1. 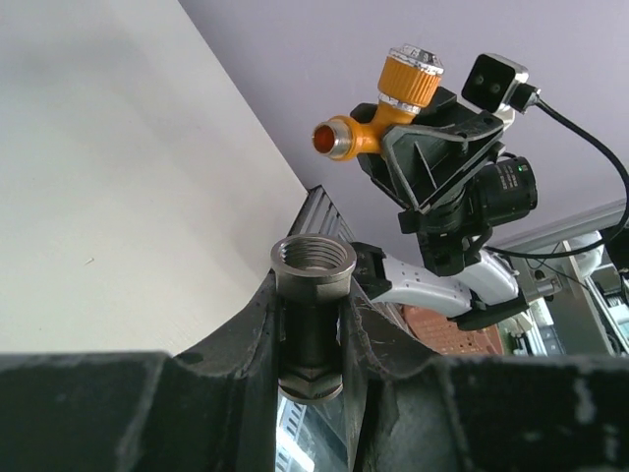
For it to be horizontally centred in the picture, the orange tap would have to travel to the left.
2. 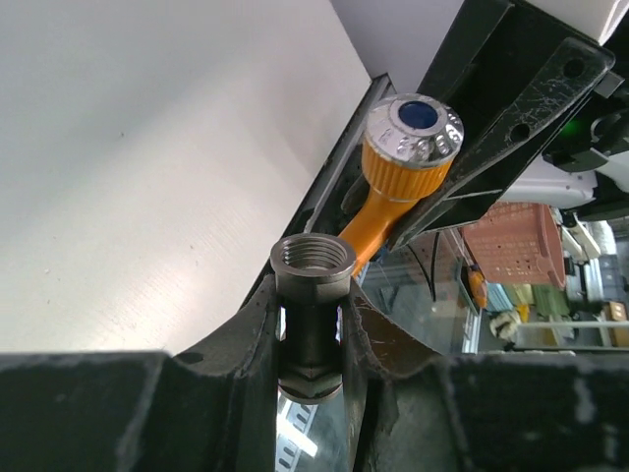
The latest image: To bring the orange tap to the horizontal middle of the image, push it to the left.
